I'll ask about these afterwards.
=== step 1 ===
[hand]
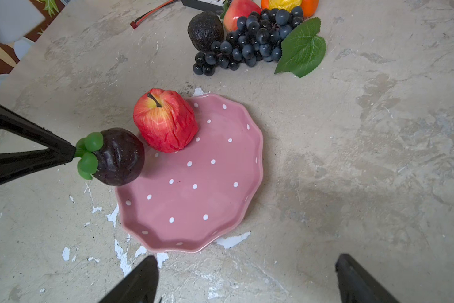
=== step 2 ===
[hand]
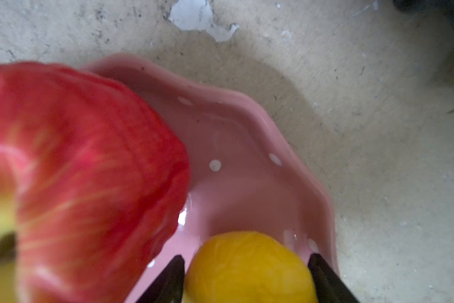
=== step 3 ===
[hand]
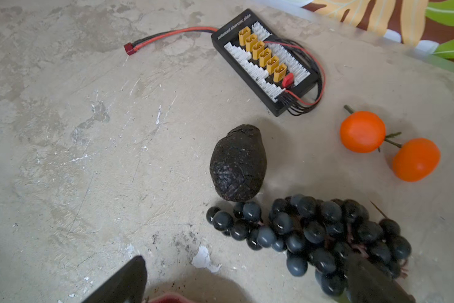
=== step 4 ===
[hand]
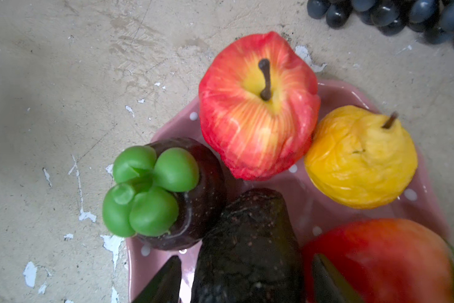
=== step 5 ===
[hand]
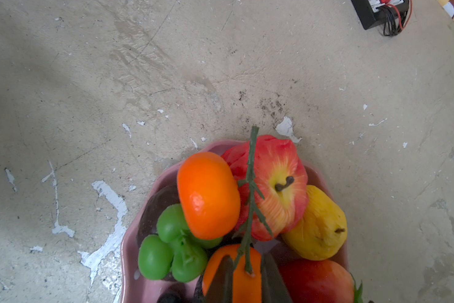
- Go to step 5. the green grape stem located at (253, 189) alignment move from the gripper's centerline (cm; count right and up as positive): [+0.4, +1.5]
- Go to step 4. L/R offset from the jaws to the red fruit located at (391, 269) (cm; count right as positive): +6.3
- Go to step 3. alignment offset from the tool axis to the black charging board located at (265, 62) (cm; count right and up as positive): [+2.4, +6.4]
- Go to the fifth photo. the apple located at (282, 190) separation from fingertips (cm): 5.3
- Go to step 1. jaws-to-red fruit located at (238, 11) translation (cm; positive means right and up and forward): [-1.2, +12.5, +32.0]
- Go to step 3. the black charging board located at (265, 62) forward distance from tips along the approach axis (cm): 21.8
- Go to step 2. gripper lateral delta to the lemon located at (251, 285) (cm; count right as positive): +0.2
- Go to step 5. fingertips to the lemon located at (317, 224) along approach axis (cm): 5.2
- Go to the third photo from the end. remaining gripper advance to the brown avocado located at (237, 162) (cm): 10.4
